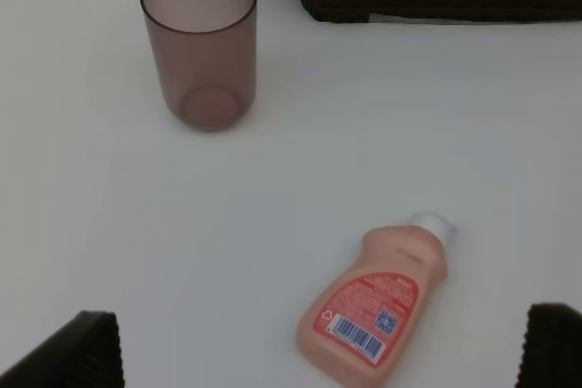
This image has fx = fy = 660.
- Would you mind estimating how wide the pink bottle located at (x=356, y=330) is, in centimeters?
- ~4.7 centimeters.
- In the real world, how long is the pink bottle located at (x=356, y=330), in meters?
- ~0.115 meters.
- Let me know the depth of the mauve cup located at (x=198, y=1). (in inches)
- ~17.2 inches.
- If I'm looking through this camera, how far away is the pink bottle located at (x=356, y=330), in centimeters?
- ~35.5 centimeters.
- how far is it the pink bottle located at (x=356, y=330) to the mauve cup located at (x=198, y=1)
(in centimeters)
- ~23.4 centimeters.
